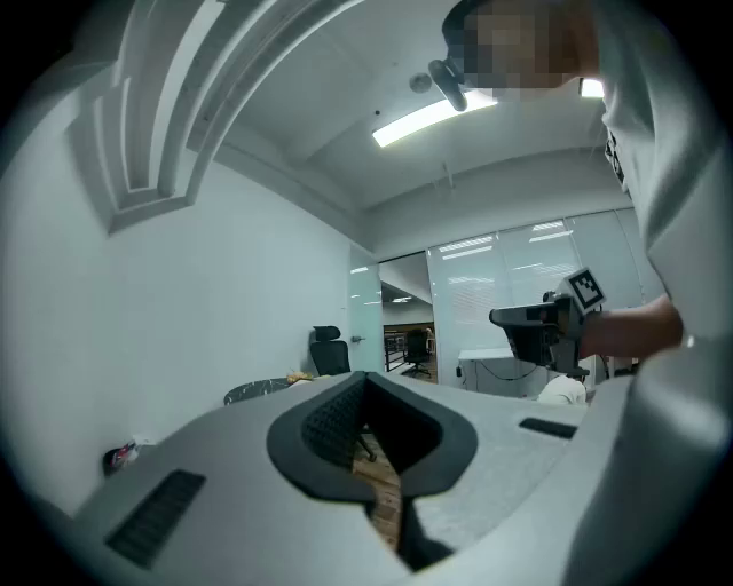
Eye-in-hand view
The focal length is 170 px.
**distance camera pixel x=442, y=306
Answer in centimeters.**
Looks like 244.5 cm.

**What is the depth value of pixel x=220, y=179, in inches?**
It's about 42.3 in away.

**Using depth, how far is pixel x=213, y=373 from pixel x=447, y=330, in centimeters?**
roughly 267.5 cm

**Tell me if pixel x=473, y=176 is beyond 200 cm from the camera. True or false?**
true

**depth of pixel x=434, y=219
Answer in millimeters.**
Its depth is about 2684 mm.

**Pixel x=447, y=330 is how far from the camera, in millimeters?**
About 2351 mm.

